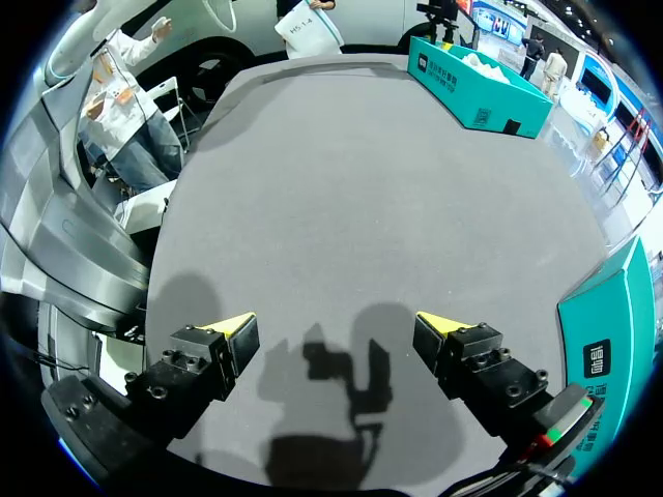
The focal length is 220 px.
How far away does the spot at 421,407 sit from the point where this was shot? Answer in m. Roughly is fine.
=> 0.17
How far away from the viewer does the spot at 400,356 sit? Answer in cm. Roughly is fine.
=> 20
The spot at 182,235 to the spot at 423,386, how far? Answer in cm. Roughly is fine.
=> 38
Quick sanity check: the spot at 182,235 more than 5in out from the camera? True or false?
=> true
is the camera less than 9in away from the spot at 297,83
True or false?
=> false
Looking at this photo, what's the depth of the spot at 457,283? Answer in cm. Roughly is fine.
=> 23
